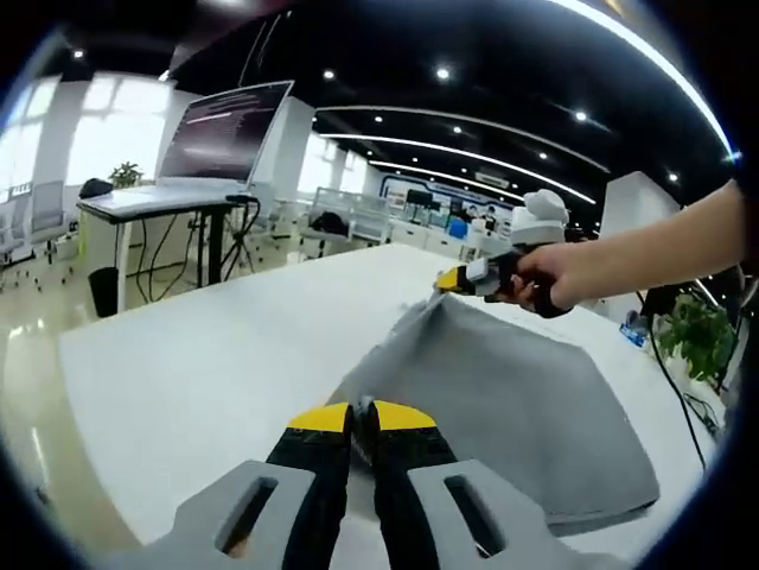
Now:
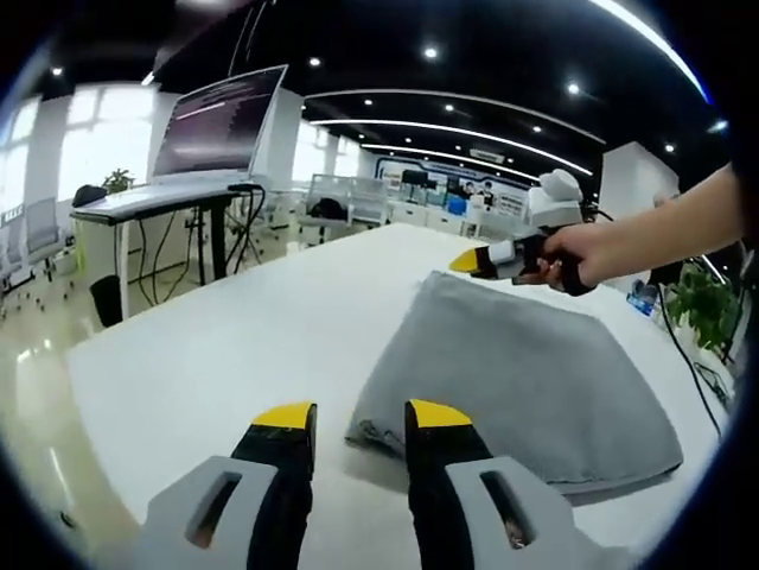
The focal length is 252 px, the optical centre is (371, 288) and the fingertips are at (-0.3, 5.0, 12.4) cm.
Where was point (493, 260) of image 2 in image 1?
[470, 278]
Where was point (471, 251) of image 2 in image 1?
[454, 269]
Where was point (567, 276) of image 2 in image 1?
[540, 297]
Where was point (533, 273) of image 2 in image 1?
[506, 293]
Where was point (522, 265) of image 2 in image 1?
[497, 284]
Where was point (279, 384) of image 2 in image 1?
[258, 388]
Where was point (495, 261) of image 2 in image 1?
[471, 279]
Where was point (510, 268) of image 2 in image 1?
[485, 287]
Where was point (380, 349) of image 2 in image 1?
[356, 363]
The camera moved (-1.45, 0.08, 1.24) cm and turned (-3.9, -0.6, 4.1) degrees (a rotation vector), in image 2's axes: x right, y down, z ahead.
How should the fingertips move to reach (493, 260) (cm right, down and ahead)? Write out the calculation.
Match in image 1: (470, 278)
Lens distortion: too large to triangulate
Estimated depth ≈ 28.3 cm
Right of the camera ≈ 15.0 cm
Down from the camera ≈ -3.4 cm
From the fingertips = (right, down, depth) − fingertips = (15.0, -3.4, 28.3) − (-0.3, 5.0, 12.4) = (15.3, -8.4, 15.9) cm
Between the fingers? no
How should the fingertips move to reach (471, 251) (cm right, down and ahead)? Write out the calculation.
Match in image 1: (454, 269)
Lens distortion: too large to triangulate
Estimated depth ≈ 31.1 cm
Right of the camera ≈ 13.1 cm
Down from the camera ≈ -4.9 cm
From the fingertips = (right, down, depth) − fingertips = (13.1, -4.9, 31.1) − (-0.3, 5.0, 12.4) = (13.4, -9.9, 18.7) cm
Between the fingers? no
